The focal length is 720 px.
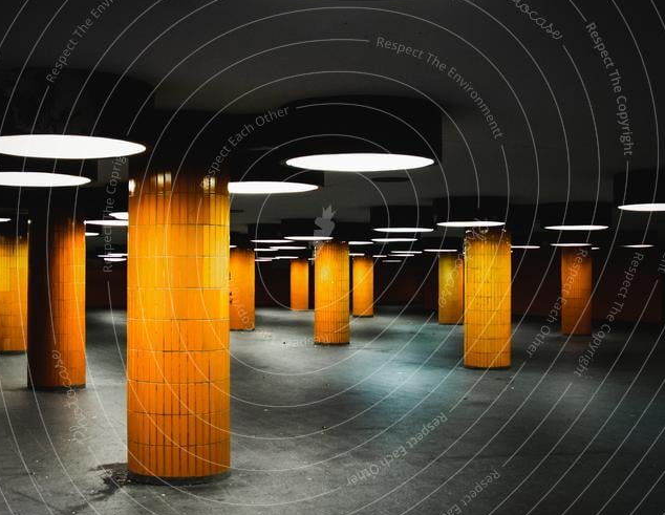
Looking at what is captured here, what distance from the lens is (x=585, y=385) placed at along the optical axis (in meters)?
18.8

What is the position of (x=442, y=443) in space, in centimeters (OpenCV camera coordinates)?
(188, 319, 1229)

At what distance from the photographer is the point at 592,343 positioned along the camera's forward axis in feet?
101

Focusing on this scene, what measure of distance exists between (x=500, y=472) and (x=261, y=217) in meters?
21.3

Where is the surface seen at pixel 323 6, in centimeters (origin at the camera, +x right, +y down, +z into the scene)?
(-7, -208, 597)

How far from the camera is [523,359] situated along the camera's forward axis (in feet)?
80.5

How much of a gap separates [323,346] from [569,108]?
19.8m

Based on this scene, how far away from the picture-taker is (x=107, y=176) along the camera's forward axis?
17.0 m

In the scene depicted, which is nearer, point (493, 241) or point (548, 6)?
point (548, 6)

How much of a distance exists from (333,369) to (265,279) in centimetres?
3990

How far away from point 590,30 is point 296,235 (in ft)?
69.9

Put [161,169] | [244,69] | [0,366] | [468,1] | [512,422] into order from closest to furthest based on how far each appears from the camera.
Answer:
1. [468,1]
2. [244,69]
3. [161,169]
4. [512,422]
5. [0,366]

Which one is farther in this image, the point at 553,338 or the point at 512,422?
the point at 553,338

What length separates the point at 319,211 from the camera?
2729 centimetres

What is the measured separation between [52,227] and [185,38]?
12206 mm

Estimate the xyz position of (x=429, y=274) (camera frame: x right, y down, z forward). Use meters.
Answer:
(8.25, 1.43, 61.02)

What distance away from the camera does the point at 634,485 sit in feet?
32.4

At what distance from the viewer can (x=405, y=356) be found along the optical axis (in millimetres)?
25212

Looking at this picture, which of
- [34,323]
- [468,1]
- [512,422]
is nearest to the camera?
[468,1]

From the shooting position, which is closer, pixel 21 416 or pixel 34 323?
pixel 21 416

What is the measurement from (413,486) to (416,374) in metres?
10.9

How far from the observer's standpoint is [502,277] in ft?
72.5

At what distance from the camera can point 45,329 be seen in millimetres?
17553
